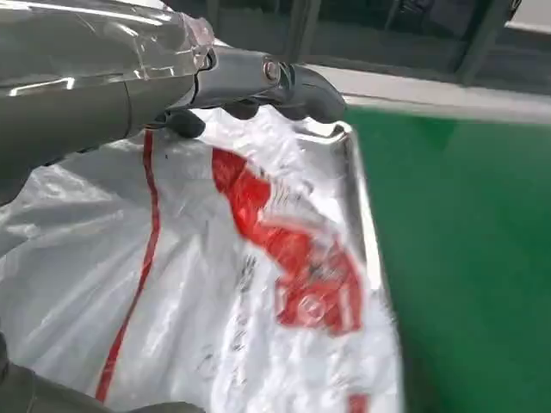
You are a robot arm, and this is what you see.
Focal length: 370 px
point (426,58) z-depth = 9 ft
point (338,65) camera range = 9 ft
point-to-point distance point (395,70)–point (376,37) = 1 ft
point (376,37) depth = 9 ft
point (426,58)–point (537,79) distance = 3 ft
